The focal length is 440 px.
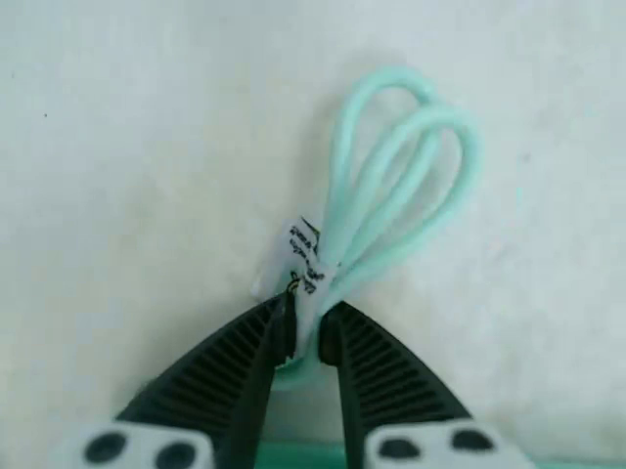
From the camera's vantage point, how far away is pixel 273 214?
147 mm

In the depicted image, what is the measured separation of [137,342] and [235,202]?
5.9 centimetres

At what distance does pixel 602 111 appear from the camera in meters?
0.130

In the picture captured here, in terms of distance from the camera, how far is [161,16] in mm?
154

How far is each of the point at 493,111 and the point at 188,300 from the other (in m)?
0.116

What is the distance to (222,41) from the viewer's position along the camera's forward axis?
15.0cm

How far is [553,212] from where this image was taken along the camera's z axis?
0.132m

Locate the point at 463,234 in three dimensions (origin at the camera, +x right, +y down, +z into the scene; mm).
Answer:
(43, 0, 136)

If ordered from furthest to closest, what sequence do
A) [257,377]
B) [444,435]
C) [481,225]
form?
[481,225]
[257,377]
[444,435]

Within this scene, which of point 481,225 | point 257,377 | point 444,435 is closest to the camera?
point 444,435

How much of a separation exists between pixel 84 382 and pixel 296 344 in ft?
0.269

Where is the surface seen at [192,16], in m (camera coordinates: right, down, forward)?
(-0.045, -0.075, 0.152)

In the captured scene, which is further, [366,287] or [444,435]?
[366,287]

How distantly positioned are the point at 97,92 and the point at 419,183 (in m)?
0.120

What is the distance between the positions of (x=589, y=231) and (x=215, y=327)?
0.396 feet

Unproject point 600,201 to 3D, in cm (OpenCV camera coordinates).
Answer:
(8.1, -1.0, 13.0)

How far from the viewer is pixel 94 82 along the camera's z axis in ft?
0.525

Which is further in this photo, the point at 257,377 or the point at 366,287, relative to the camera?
the point at 366,287

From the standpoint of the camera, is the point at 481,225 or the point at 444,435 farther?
the point at 481,225

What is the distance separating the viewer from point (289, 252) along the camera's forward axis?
0.476 ft

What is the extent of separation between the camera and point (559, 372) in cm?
13.0

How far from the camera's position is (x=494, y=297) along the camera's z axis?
0.439ft

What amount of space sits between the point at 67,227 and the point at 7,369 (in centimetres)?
5.7
